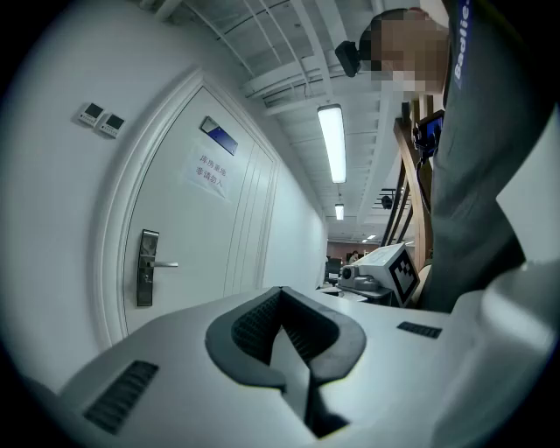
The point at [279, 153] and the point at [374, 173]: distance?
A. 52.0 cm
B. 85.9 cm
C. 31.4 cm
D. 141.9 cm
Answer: D. 141.9 cm
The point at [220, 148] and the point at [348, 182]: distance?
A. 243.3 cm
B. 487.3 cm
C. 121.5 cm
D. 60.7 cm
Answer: A. 243.3 cm
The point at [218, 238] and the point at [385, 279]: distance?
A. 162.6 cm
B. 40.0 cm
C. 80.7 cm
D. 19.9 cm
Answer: C. 80.7 cm
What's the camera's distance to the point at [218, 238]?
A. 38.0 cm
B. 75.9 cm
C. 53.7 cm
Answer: B. 75.9 cm
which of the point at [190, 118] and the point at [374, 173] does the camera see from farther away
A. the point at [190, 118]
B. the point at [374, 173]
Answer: B. the point at [374, 173]
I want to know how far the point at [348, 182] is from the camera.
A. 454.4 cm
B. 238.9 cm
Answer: B. 238.9 cm
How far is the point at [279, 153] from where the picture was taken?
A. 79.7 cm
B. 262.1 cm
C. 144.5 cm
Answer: C. 144.5 cm
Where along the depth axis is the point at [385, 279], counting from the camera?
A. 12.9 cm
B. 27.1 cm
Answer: A. 12.9 cm
